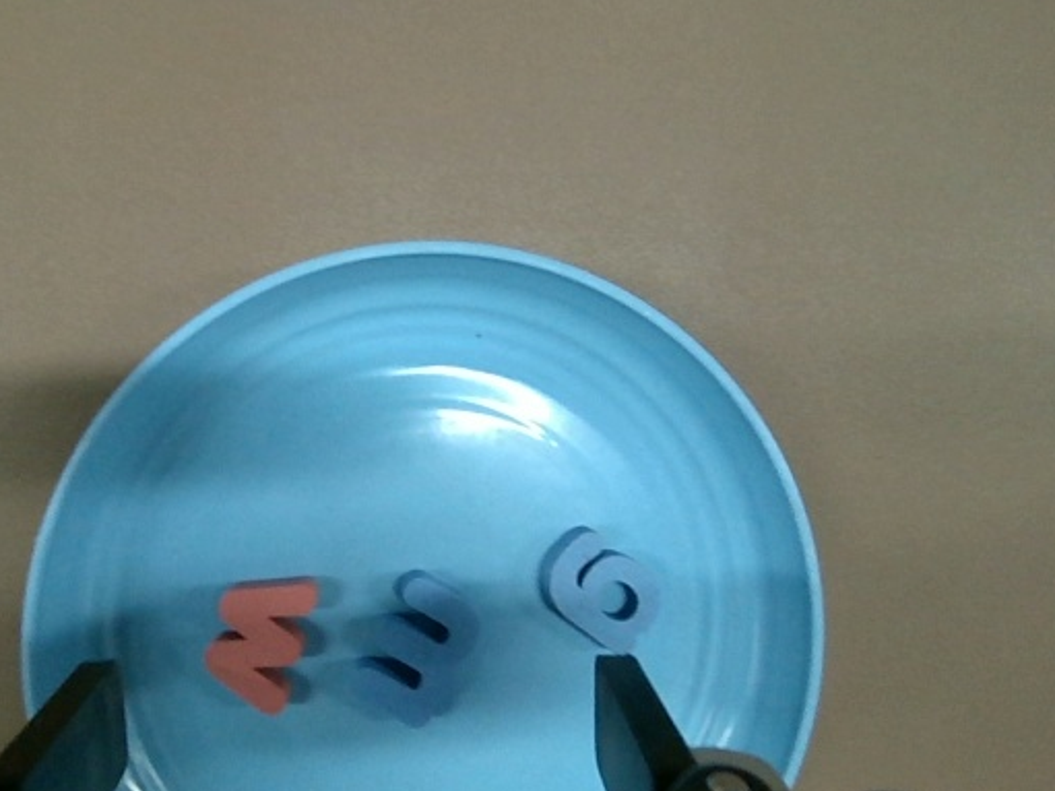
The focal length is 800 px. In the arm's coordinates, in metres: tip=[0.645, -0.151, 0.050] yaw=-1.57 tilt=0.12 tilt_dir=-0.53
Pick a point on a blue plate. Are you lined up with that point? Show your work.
Blue plate: pixel (382, 414)
Where the gripper would land: (359, 599)
Gap right in the picture ≈ 0.007 m
Gap up in the picture ≈ 0.050 m
Picture right, in the arm's axes = (cos(yaw), sin(yaw)) = (cos(-1.57), sin(-1.57)) = (0.001, -1.000)
Picture up, in the arm's axes = (-sin(yaw), cos(yaw)) = (1.000, 0.001)
Move = gap right · picture right + gap up · picture up = 0.007 · (0.001, -1.000) + 0.050 · (1.000, 0.001) = (0.050, -0.007) m
Target = tip + move = (0.645, -0.151) + (0.050, -0.007) = (0.695, -0.158) m
Distance to move = √(0.050² + (-0.007)²) = 0.050 m
Lined up (within 0.02 m)? 0.050 ≥ 0.02, so no
